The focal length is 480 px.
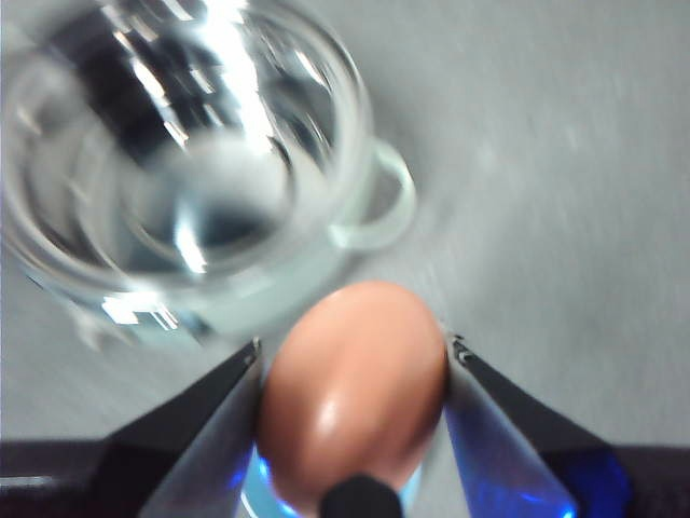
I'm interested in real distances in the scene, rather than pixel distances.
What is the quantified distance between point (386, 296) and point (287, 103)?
290mm

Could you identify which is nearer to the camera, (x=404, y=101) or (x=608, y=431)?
(x=608, y=431)

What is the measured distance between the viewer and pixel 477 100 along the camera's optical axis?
47.1 cm

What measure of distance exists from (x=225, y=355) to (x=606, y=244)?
34.0 cm

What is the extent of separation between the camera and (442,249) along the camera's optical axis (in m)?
0.42

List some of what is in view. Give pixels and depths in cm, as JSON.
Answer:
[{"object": "brown egg", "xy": [350, 390], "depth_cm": 10.1}]

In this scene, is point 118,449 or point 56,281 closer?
point 118,449

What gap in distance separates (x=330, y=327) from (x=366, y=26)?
0.46 metres

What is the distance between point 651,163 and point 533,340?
0.695 ft

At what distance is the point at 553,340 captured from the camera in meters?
0.40

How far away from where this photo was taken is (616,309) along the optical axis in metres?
0.41

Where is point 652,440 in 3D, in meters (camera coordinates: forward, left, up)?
(0.383, -0.235, -0.144)

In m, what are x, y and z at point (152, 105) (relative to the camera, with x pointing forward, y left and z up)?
(0.371, 0.153, 0.116)

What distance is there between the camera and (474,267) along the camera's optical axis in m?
0.42

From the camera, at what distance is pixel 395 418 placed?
0.333 ft

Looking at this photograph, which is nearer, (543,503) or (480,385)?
(543,503)

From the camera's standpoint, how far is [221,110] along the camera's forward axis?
391 mm

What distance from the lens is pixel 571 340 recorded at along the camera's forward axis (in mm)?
404
